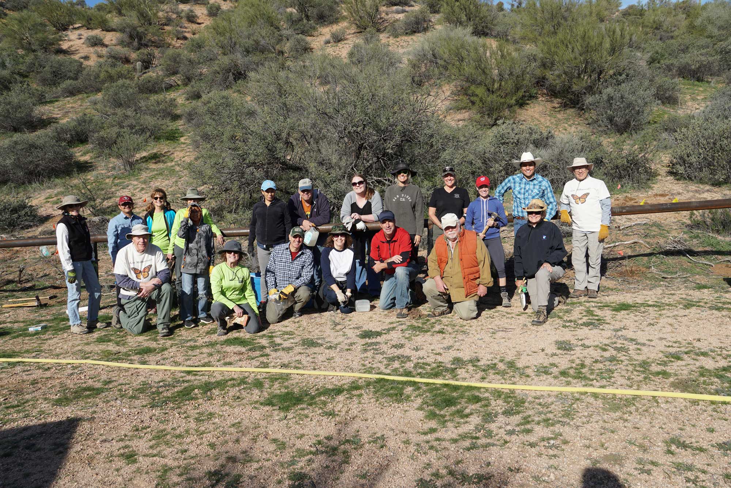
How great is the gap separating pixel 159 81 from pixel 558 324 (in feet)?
88.2

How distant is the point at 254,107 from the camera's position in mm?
14664

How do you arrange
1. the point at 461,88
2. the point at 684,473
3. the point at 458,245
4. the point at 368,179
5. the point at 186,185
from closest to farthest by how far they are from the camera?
the point at 684,473, the point at 458,245, the point at 368,179, the point at 186,185, the point at 461,88

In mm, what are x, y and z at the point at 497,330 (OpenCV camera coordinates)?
(1440, 941, 5070)

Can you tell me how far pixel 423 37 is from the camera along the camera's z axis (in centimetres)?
2512

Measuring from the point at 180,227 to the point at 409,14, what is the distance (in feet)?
89.6

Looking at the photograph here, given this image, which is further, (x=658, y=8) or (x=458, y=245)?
(x=658, y=8)

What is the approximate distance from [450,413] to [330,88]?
1280 cm

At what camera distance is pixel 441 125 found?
13719 millimetres

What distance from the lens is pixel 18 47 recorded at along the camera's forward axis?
29984mm

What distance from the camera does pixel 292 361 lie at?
15.2 ft

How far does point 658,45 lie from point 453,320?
23717mm

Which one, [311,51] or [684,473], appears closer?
[684,473]

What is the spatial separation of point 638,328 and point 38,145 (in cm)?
2040

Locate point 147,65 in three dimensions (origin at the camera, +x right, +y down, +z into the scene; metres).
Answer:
(-13.78, -11.29, 29.53)

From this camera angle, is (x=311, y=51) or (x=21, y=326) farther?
(x=311, y=51)

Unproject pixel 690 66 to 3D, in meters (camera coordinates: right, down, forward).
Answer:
(14.68, -8.00, 21.06)

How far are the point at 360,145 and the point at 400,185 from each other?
6.63 m

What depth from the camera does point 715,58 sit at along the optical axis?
20859mm

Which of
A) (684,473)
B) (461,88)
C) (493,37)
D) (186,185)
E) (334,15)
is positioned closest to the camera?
(684,473)

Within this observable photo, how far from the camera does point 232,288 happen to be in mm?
5645

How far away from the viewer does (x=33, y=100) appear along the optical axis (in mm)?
23641

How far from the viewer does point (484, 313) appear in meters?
5.68
